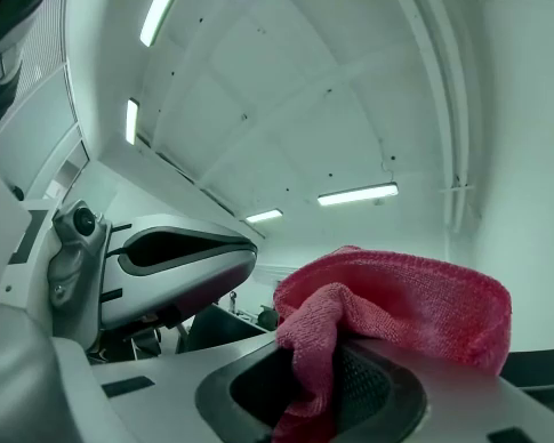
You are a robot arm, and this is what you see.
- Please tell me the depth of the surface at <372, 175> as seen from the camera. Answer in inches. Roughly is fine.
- About 88 in.
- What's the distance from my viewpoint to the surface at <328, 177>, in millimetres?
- About 2660 mm.
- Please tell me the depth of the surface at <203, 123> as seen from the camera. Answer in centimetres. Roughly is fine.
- About 268 cm.
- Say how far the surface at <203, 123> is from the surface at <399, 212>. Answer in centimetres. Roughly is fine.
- About 349 cm.
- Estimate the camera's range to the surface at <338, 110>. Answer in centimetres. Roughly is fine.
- About 175 cm.
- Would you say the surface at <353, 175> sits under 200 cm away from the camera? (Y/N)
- N.
